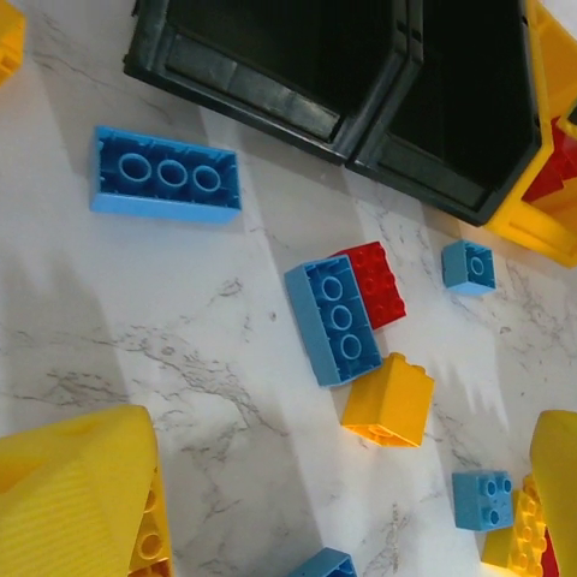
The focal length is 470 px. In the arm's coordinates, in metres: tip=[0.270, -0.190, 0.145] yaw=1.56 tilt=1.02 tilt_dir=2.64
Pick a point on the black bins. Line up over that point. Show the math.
Black bins: at (317, 61)
Spot straight below the gripper: (148, 436)
Gap right in the picture ≈ 0.069 m
Gap up in the picture ≈ 0.235 m
Picture right, in the arm's axes = (cos(yaw), sin(yaw)) = (cos(1.56), sin(1.56)) = (0.011, 1.000)
Picture up, in the arm's axes = (-sin(yaw), cos(yaw)) = (-1.000, 0.011)
Move = gap right * picture right + gap up * picture up = 0.069 * (0.011, 1.000) + 0.235 * (-1.000, 0.011) = (-0.234, 0.072) m
Goal = tip + move = (0.270, -0.190) + (-0.234, 0.072) = (0.036, -0.118) m
Distance to move = sqrt((-0.234)^2 + 0.072^2) = 0.245 m
Lined up to begin with (within 0.02 m)? 0.245 >= 0.02, so no
